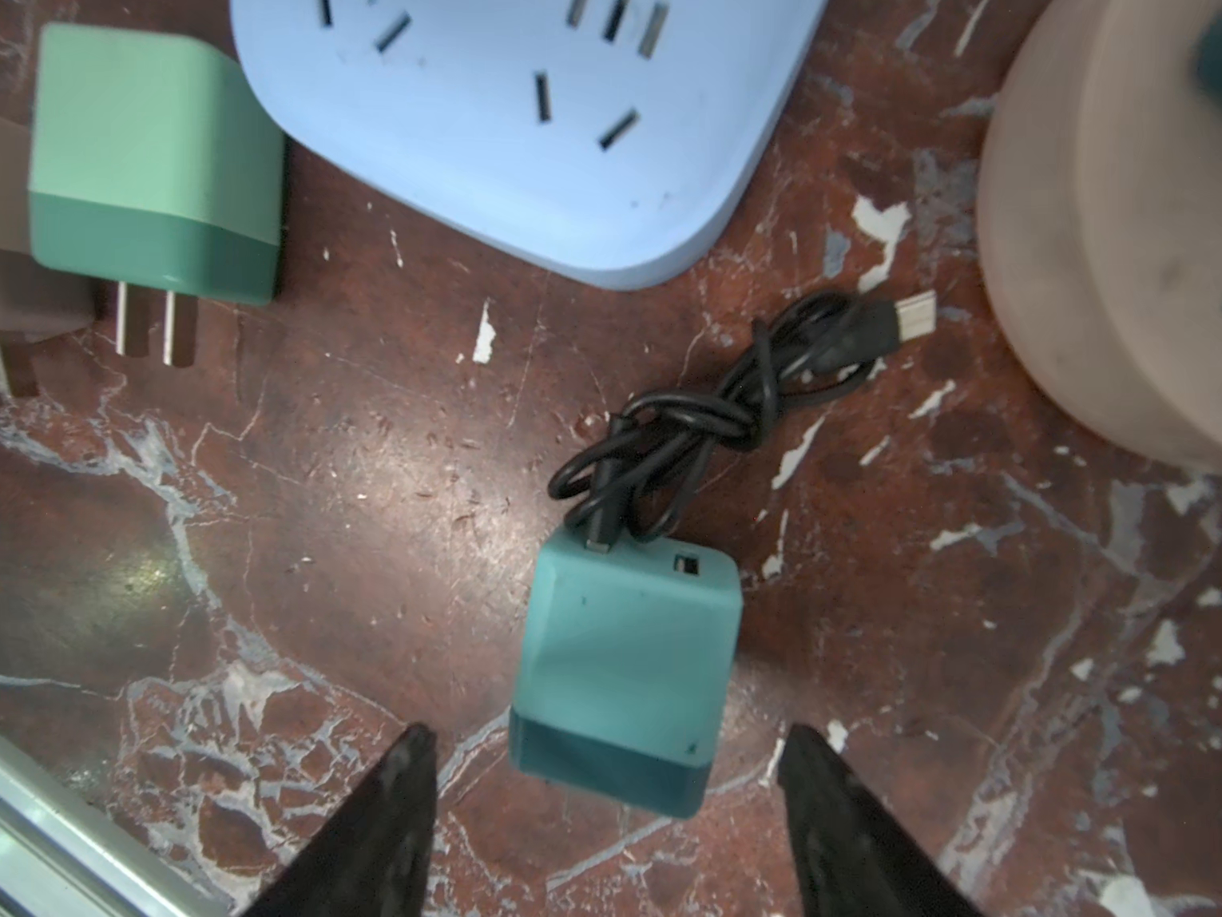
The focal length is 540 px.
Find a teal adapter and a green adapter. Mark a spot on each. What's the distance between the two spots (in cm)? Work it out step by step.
Teal adapter: pixel (630, 612), depth ≈ 10.0 cm
Green adapter: pixel (156, 140), depth ≈ 10.5 cm
Difference in the image plane ≈ 12.5 cm
Depth difference = 10.5 − 10.0 = 0.5 cm
Distance = √(difference in the image plane² + depth difference²) = √(12.5² + 0.5²) = 12.5 cm
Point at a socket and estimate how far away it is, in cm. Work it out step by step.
Pixel: (555, 100)
Edge pixels: (278, 123), (774, 123)
Size in pixels = 774 − 278 = 496 px
Real size ≈ 8.6 cm
Distance = focal length × real size ÷ size in pixels = 540 × 8.6 ÷ 496 = 9.4 cm
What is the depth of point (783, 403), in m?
0.108
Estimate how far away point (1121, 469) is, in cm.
10.7
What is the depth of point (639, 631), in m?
0.100
